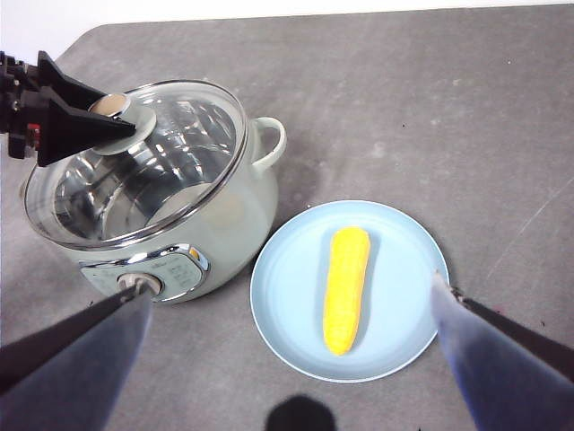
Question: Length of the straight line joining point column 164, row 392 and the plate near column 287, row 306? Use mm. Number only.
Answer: 149

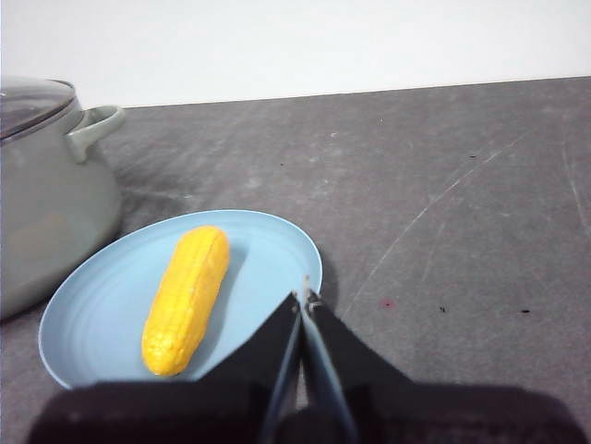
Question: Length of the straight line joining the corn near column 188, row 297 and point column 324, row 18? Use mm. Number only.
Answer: 569

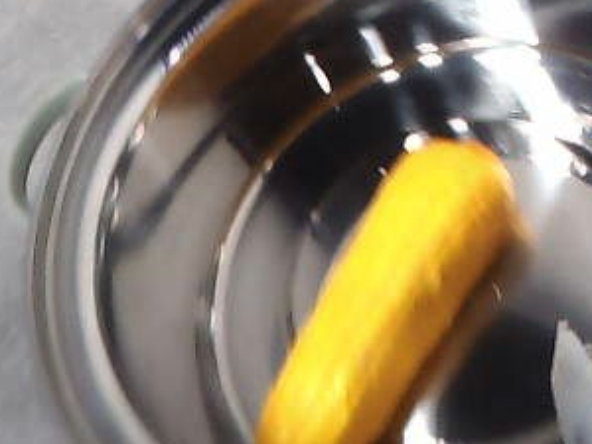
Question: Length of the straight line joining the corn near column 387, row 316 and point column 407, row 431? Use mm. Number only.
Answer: 49

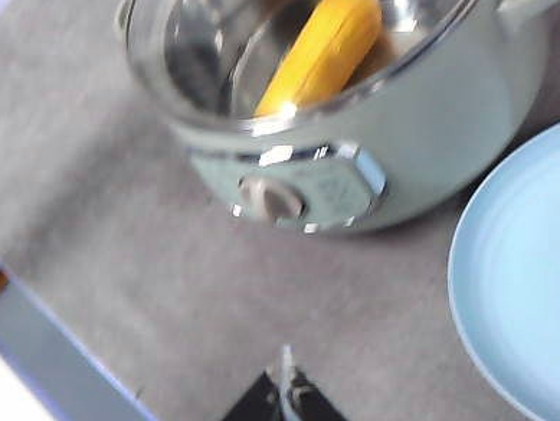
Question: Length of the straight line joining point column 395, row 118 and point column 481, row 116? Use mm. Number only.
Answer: 60

